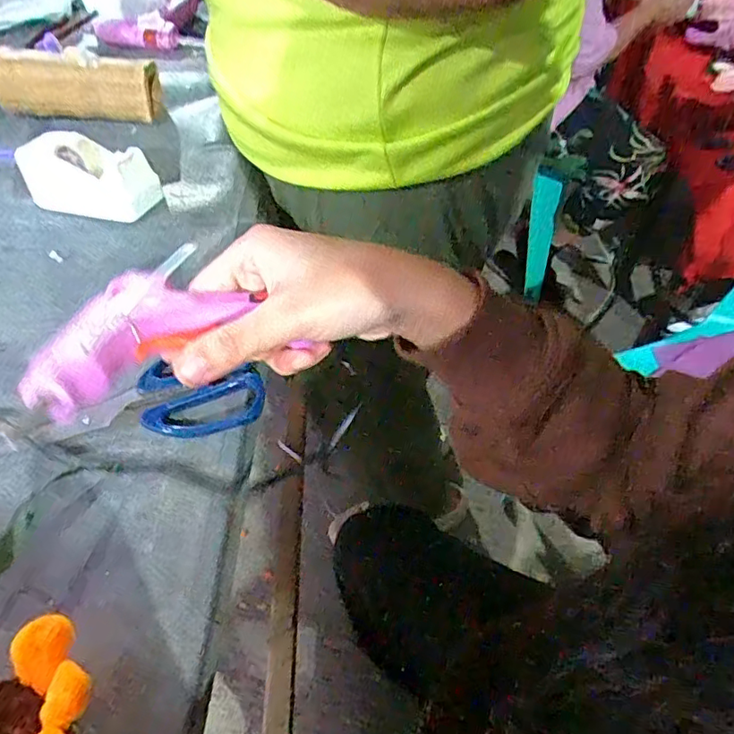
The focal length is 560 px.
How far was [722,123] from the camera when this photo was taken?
102.4cm

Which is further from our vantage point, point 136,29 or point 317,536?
point 317,536

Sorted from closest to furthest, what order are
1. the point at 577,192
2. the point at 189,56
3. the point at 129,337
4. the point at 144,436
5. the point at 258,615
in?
the point at 129,337 → the point at 144,436 → the point at 189,56 → the point at 258,615 → the point at 577,192

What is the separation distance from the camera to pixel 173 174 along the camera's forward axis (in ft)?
1.59

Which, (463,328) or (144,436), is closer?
(463,328)

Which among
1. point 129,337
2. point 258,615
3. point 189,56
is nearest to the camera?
point 129,337

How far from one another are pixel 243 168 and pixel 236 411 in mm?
241

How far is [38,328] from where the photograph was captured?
39.7cm

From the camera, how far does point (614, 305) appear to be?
1.40m

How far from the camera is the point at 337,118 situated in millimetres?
386

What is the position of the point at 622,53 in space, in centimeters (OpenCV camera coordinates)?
(51.9, -63.7, 113.7)

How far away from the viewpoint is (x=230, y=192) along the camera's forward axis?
0.47 meters

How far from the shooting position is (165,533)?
304 mm

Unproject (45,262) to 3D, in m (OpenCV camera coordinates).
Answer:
(-0.246, -0.080, 0.431)

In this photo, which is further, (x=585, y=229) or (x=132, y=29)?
(x=585, y=229)

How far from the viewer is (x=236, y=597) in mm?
1000

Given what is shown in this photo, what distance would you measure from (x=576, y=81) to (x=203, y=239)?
0.94 metres

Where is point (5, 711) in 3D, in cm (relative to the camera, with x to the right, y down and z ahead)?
(-15.4, 14.7, 23.8)

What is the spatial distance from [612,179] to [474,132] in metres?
0.85

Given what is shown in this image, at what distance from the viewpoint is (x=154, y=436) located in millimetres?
342

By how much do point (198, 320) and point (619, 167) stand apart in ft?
3.50

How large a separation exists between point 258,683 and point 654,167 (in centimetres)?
118.3

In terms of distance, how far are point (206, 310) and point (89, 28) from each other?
605 millimetres
